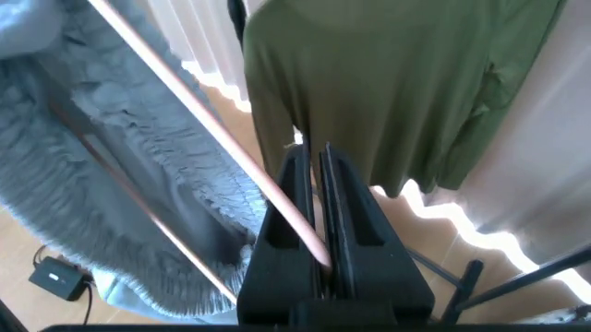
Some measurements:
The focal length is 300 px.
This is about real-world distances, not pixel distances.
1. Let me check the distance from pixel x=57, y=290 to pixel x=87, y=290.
~105 millimeters
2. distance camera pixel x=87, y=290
~1103 millimeters
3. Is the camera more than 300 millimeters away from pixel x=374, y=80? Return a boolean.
True
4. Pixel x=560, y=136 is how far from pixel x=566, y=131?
~17 millimeters
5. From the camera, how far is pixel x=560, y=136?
~648 millimeters
